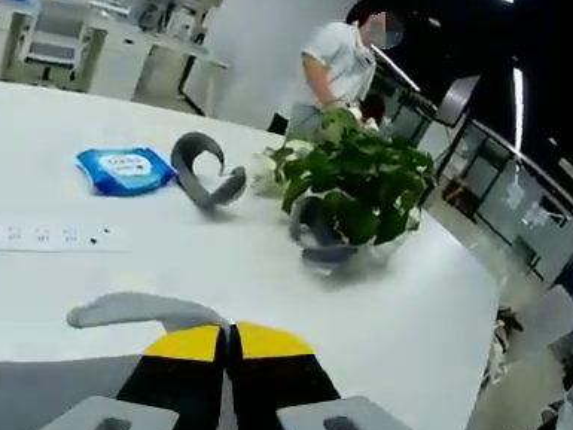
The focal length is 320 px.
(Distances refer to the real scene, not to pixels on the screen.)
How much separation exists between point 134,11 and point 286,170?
3.085 meters

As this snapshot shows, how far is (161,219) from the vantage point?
1.669 feet

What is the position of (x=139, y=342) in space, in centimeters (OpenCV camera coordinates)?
(-16.0, 15.1, 31.0)

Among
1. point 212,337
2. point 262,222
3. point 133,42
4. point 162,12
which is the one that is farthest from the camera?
point 162,12

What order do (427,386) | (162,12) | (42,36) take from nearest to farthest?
(427,386)
(42,36)
(162,12)

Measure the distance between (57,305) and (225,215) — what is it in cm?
39.0

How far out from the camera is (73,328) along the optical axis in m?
0.270

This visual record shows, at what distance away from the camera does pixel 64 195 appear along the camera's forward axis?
41.1 cm

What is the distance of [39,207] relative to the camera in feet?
1.180

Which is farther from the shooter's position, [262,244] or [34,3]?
[34,3]

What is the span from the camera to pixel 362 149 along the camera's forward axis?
62.0 cm

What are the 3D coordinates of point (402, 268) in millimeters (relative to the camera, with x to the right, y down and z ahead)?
(337, 158, 859)

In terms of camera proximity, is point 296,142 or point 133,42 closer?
point 296,142

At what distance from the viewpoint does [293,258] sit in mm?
627

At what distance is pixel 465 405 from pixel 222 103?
3.142 meters

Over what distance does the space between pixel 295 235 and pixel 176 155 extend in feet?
1.003

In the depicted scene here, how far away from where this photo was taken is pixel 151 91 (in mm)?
3215

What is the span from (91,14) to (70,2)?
0.962ft

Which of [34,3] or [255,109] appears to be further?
[255,109]

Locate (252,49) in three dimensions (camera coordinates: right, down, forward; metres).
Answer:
(-0.300, -1.610, 2.775)

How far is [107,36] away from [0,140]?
81.66 inches

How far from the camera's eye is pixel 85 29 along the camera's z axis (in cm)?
171.0

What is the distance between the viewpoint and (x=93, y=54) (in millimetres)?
1941
